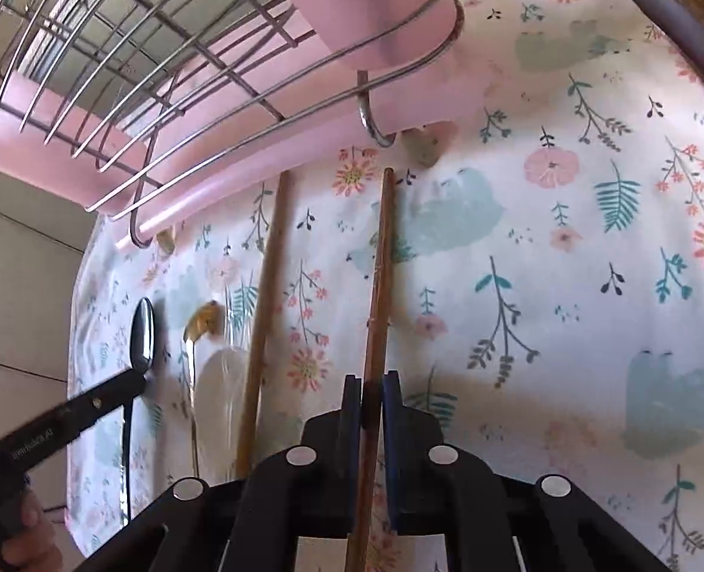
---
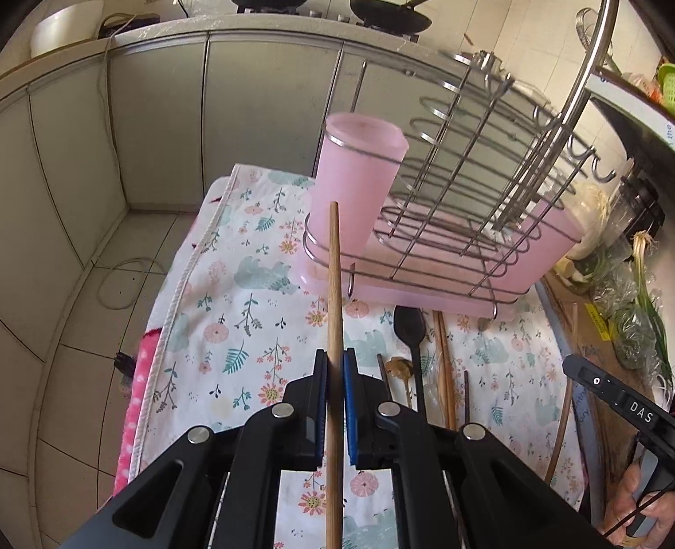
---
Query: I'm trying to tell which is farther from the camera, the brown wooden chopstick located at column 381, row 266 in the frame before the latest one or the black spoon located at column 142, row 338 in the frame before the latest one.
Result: The black spoon.
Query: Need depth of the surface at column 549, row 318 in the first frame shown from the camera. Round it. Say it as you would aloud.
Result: Four inches.
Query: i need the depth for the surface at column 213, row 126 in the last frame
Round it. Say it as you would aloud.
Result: Twenty-eight inches.
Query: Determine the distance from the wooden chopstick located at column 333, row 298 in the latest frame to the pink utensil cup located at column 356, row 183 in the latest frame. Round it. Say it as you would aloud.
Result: Four inches.
